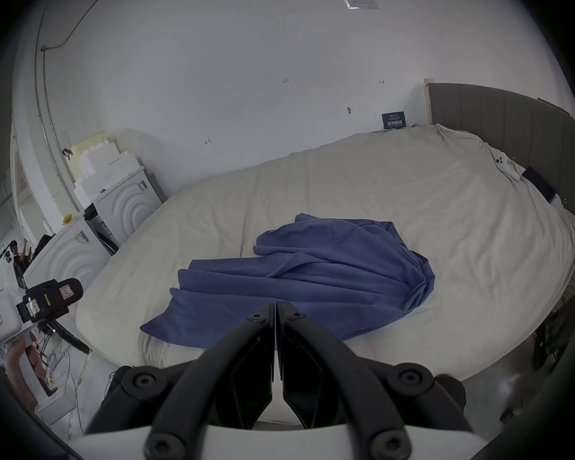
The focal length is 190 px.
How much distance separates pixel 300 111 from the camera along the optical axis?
101.2cm

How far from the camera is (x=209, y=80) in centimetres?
87.2

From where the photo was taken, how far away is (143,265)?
0.553m

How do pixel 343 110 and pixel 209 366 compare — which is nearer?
pixel 209 366

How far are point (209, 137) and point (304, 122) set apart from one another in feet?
2.160

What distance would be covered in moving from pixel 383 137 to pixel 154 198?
1669 mm

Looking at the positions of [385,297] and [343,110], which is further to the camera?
[343,110]

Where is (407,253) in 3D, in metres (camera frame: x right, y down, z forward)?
(0.211, 0.043, 0.283)

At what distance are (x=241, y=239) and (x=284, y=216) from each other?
0.449 feet

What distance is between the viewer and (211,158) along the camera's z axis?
1.218m

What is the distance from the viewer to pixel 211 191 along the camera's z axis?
0.948 m

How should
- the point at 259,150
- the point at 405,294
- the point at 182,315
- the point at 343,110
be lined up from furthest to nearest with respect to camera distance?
the point at 259,150 → the point at 343,110 → the point at 182,315 → the point at 405,294

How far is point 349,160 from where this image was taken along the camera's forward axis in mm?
718

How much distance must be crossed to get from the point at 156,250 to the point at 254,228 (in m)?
0.434

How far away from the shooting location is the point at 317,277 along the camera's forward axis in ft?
1.055

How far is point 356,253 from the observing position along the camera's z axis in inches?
12.92

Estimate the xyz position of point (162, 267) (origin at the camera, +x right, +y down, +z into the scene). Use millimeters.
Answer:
(-402, 126, 509)

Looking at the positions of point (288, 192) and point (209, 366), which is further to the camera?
point (288, 192)

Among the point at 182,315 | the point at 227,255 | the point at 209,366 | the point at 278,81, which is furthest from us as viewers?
the point at 278,81

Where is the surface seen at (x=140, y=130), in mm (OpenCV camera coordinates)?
(-1193, -804, 1050)

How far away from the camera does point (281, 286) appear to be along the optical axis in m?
0.330

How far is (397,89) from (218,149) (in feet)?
4.293

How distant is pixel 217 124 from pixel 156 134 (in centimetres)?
55.6
